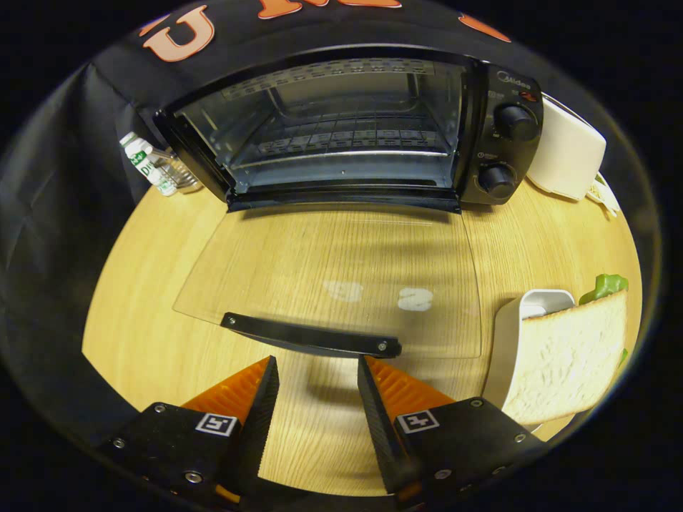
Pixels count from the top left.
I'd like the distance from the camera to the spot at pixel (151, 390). 19.8 cm
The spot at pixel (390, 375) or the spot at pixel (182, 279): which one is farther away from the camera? The spot at pixel (182, 279)
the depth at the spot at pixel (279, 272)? 23.4 cm
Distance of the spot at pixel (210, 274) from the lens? 24.7 cm
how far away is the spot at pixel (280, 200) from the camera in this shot 25.4 cm
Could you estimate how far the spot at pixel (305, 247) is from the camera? 24.4 cm
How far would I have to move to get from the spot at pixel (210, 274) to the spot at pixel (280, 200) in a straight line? 13.1 cm
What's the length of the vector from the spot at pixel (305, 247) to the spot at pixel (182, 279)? 17.4 cm
